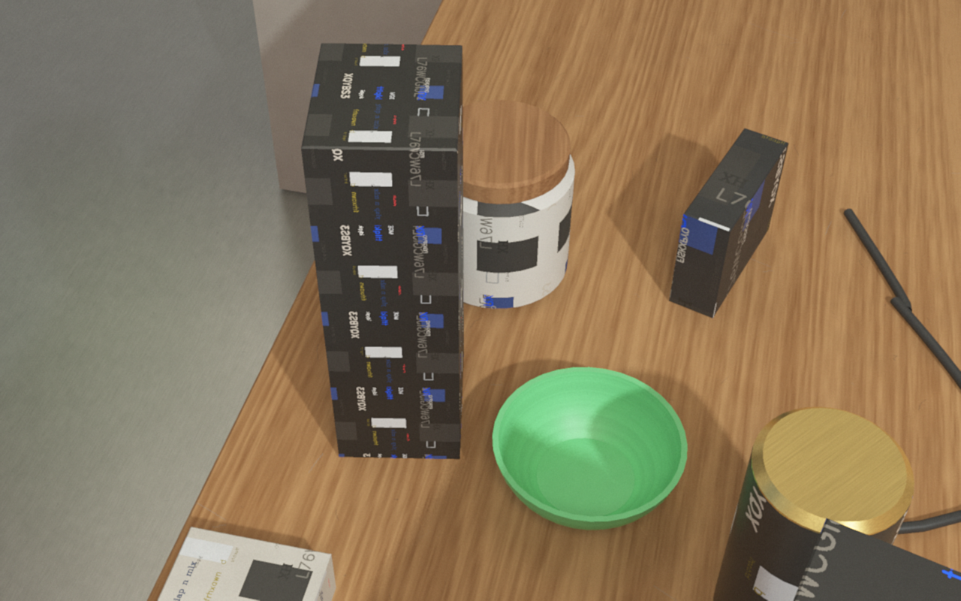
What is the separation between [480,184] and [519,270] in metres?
0.065

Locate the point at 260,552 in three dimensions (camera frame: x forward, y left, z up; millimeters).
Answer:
(581, 103, -118)

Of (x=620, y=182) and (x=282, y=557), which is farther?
(x=620, y=182)

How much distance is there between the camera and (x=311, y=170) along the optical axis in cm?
51.7

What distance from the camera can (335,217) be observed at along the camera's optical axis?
536 millimetres

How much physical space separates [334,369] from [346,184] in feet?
0.394

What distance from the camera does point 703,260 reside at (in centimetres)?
70.6

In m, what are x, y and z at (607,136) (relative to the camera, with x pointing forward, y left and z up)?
(0.854, -0.088, 0.113)

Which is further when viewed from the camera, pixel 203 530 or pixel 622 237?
pixel 622 237

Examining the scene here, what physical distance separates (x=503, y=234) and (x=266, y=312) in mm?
1209

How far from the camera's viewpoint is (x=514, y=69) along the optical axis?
0.909m

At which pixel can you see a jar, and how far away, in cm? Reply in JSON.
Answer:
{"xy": [514, 203], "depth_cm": 67.8}

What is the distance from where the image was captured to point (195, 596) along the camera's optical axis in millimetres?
564

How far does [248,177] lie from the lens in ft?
6.783

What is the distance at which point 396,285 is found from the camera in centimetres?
56.5

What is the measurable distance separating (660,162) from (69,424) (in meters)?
1.133

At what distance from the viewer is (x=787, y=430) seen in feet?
1.701

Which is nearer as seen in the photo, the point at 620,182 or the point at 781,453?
the point at 781,453
